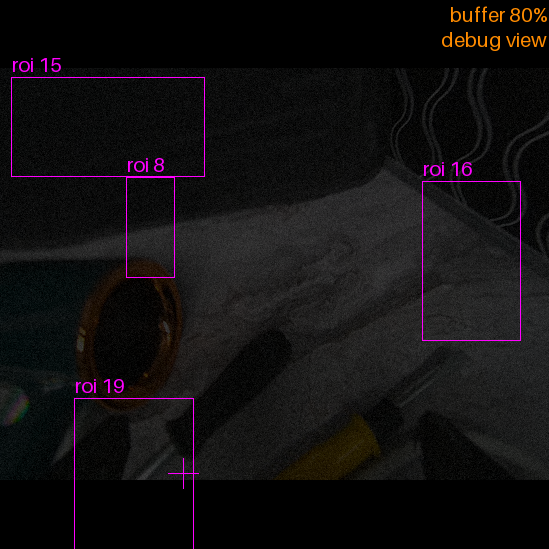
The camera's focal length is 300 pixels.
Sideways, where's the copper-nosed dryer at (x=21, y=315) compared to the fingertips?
0.127 metres left
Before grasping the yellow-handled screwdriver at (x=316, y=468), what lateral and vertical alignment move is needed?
0.012 metres right / 0.046 metres down
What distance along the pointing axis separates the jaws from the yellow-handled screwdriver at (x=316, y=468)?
0.018 metres
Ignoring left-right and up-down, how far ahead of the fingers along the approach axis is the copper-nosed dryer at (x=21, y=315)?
0.056 metres
